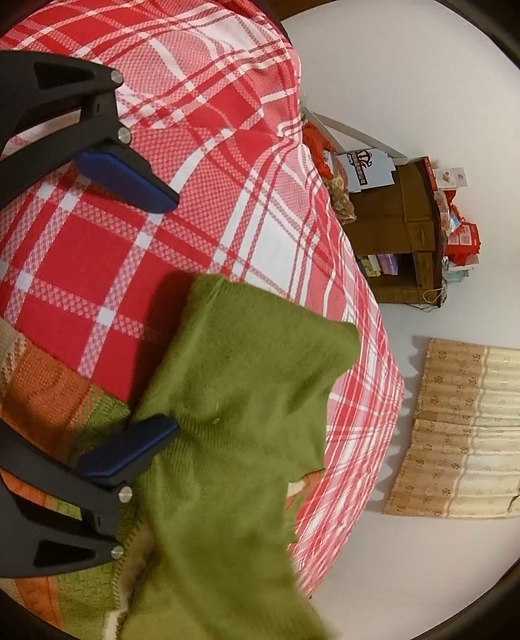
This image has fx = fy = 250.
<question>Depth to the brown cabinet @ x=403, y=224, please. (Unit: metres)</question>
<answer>approximately 1.134 metres</answer>
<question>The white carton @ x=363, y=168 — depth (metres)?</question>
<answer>approximately 1.275 metres</answer>
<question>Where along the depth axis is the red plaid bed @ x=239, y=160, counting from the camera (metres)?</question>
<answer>approximately 0.130 metres</answer>
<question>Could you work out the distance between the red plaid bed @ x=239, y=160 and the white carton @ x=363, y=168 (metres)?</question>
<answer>approximately 1.627 metres</answer>
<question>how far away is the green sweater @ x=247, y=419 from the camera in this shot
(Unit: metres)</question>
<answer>approximately 0.120 metres</answer>
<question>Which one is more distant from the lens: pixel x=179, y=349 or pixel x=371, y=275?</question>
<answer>pixel x=371, y=275</answer>
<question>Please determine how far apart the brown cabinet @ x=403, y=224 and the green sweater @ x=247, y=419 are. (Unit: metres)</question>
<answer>approximately 1.472 metres</answer>
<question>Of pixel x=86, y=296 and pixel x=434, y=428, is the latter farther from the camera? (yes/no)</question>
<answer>yes</answer>
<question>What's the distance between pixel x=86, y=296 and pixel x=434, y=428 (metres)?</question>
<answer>approximately 2.129 metres</answer>
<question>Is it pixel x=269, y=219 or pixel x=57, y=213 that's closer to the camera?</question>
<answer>pixel x=57, y=213</answer>
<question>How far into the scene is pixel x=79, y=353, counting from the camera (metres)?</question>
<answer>approximately 0.082 metres</answer>
